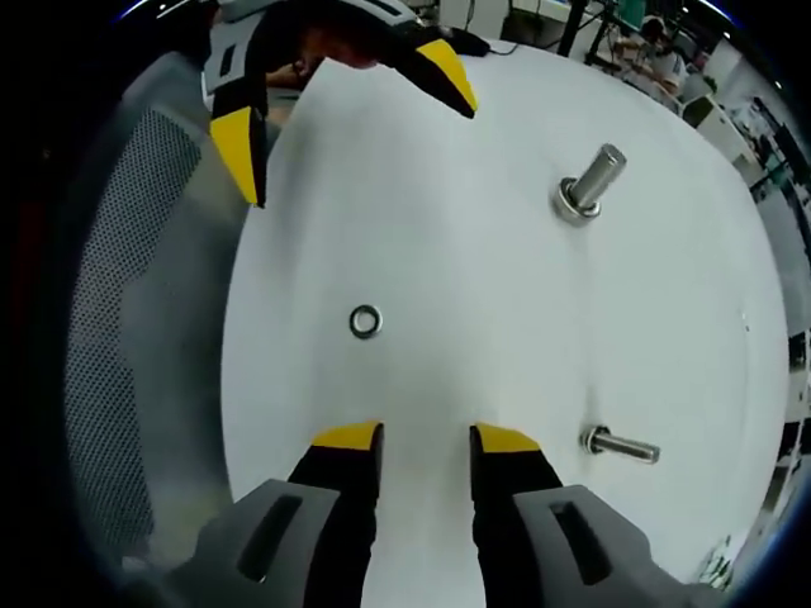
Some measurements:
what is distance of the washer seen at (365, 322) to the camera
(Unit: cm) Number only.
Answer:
15.0
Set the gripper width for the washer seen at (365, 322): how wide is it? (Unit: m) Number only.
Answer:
0.019
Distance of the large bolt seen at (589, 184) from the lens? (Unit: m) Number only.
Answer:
0.129
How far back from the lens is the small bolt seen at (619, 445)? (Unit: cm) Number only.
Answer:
10.1
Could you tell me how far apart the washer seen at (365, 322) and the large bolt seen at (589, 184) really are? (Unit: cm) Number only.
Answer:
16.4
